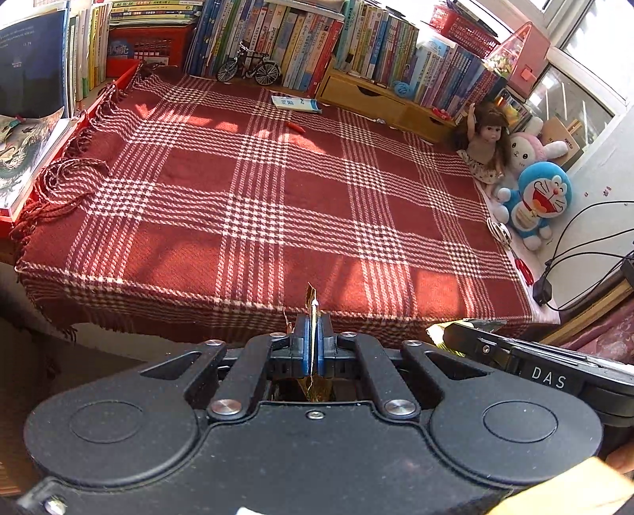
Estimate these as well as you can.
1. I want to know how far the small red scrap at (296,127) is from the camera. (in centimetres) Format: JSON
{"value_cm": 58.0}
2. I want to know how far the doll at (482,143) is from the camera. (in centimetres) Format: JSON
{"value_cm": 74.1}
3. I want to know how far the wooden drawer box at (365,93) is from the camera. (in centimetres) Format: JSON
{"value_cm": 72.6}
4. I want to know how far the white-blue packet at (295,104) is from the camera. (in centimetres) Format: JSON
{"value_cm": 66.0}
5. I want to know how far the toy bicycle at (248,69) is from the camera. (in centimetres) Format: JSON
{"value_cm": 65.9}
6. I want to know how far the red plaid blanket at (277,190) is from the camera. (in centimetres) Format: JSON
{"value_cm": 46.8}
